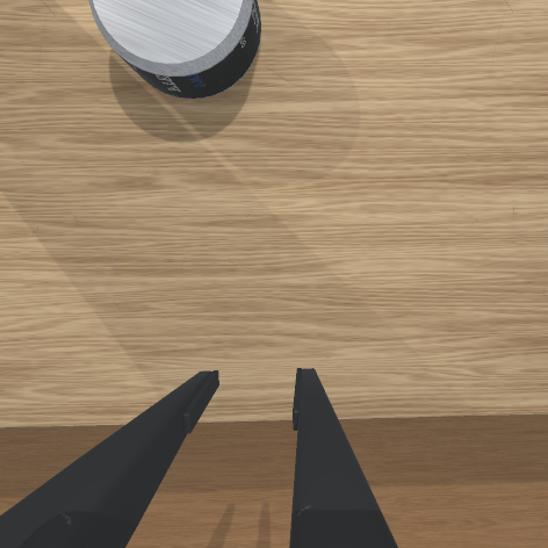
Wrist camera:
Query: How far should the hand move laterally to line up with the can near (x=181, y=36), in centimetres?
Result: Best guess: 4.5 cm to the left.
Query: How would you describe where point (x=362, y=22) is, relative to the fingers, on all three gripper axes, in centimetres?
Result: It needs 5.3 cm to the right, 18.3 cm up and 9.6 cm forward.
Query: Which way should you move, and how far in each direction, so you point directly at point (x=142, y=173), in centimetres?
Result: Go 8.6 cm to the left and 9.1 cm up.
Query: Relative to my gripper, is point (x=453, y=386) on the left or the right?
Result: Point (x=453, y=386)? right.
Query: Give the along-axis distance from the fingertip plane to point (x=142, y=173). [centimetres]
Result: 9.3 cm.
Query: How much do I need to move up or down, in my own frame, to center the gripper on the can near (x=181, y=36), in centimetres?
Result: 15.4 cm up.
